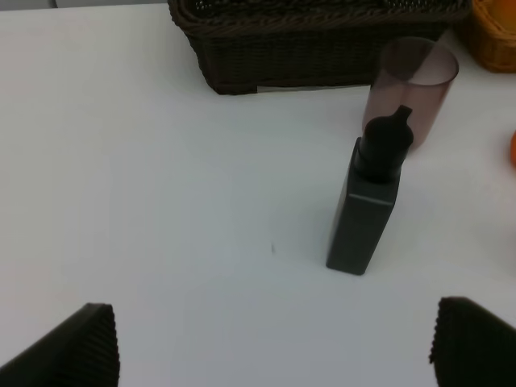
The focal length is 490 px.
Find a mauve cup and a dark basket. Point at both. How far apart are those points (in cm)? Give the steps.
Mauve cup: pixel (418, 72), depth ≈ 46.5 cm
Dark basket: pixel (250, 44), depth ≈ 46.9 cm
Offset in the image plane ≈ 16.1 cm
Depth offset = 46.9 - 46.5 = 0.4 cm
Straight-line distance = √(offset in the image plane² + depth offset²) = √(16.1² + 0.4²) = 16.1 cm
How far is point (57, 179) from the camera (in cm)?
45.4
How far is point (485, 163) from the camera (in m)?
0.495
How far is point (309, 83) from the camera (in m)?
0.531
